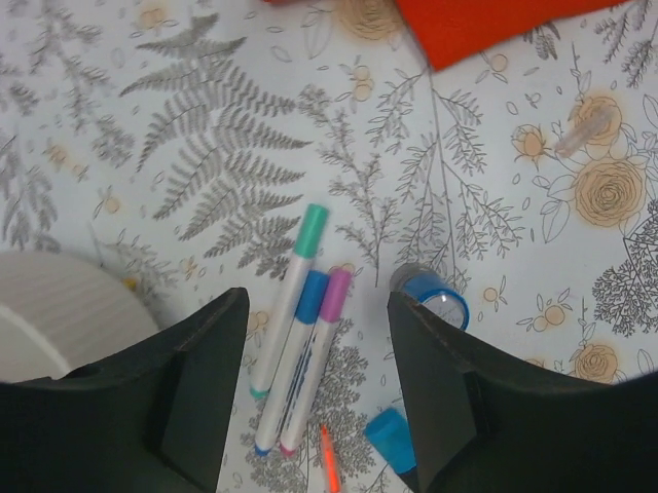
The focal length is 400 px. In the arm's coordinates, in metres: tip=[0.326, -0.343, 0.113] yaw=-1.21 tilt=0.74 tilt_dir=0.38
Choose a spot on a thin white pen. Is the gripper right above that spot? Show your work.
Thin white pen: at (316, 354)
Going straight down, the gripper lands at: (323, 259)
Error right in the picture ≈ -0.004 m
Error up in the picture ≈ -0.057 m
Picture right, in the arm's axes = (cos(yaw), sin(yaw)) = (cos(-1.21), sin(-1.21)) = (0.353, -0.936)
Picture up, in the arm's axes = (-sin(yaw), cos(yaw)) = (0.936, 0.353)
Move = error right × picture right + error up × picture up = -0.004 × (0.353, -0.936) + (-0.057) × (0.936, 0.353) = (-0.055, -0.016) m
Target = tip + move = (0.326, -0.343) + (-0.055, -0.016) = (0.271, -0.359) m
Distance to move = √((-0.055)² + (-0.016)²) = 0.057 m
Lined up (within 0.02 m)? 0.057 ≥ 0.02, so no
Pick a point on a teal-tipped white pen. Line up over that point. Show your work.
Teal-tipped white pen: at (263, 370)
Going straight down, the gripper lands at: (323, 259)
Error right in the picture ≈ -0.037 m
Error up in the picture ≈ -0.069 m
Picture right, in the arm's axes = (cos(yaw), sin(yaw)) = (cos(-1.21), sin(-1.21)) = (0.353, -0.936)
Picture up, in the arm's axes = (-sin(yaw), cos(yaw)) = (0.936, 0.353)
Move = error right × picture right + error up × picture up = -0.037 × (0.353, -0.936) + (-0.069) × (0.936, 0.353) = (-0.078, 0.010) m
Target = tip + move = (0.326, -0.343) + (-0.078, 0.010) = (0.248, -0.333) m
Distance to move = √((-0.078)² + 0.010²) = 0.079 m
Lined up already (within 0.02 m)? 0.079 ≥ 0.02, so no
